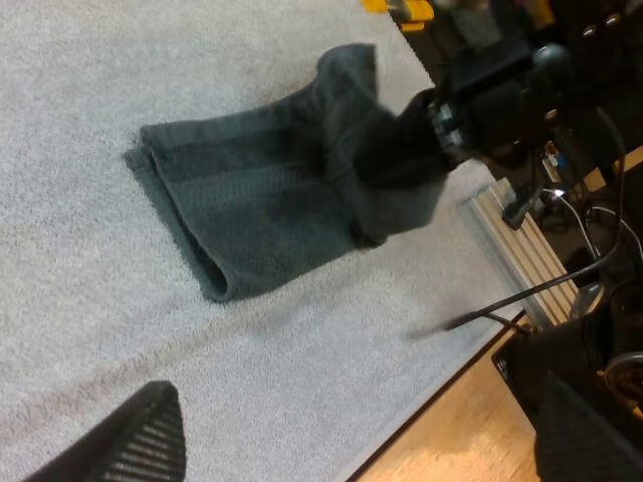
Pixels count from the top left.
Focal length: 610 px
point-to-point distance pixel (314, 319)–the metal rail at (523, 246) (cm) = 26.3
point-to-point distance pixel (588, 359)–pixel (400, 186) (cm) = 20.6
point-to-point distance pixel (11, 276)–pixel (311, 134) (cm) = 26.8
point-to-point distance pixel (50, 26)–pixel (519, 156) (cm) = 100.7
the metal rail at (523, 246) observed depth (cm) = 62.3
